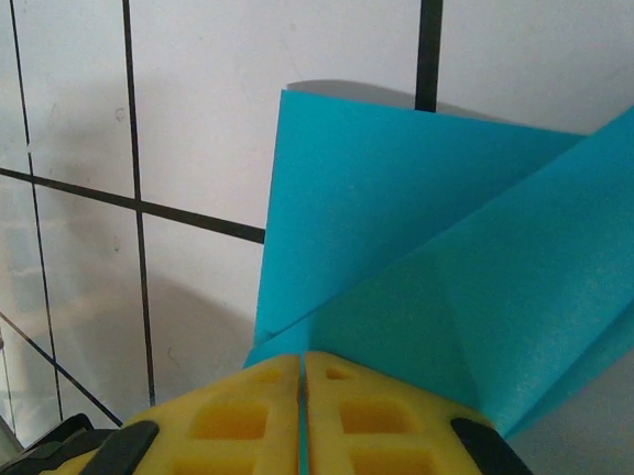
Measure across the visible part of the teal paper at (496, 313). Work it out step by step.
Actual size ≈ 3.2 cm
Endpoints: (445, 230), (554, 406)
Apparent size = √((554 - 445)² + (406 - 230)²) = 207 px
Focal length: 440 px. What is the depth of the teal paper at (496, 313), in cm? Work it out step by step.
Depth = focal length × actual size / apparent size = 440 × 3.2 / 207 = 6.8 cm
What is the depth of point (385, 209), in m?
0.080
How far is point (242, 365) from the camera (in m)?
0.123
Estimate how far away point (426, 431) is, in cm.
6.0
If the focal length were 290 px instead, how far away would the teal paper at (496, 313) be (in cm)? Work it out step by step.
Depth = focal length × actual size / apparent size = 290 × 3.2 / 207 = 4.5 cm
